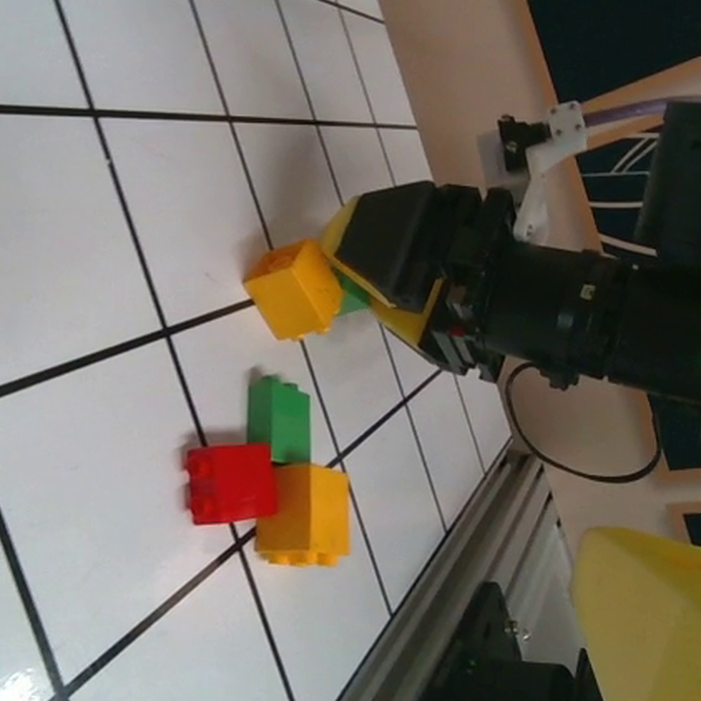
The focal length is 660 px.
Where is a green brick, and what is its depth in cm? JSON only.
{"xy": [279, 407], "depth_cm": 31.7}
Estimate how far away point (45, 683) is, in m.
0.209
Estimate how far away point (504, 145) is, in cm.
34.2
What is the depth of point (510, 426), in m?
0.632
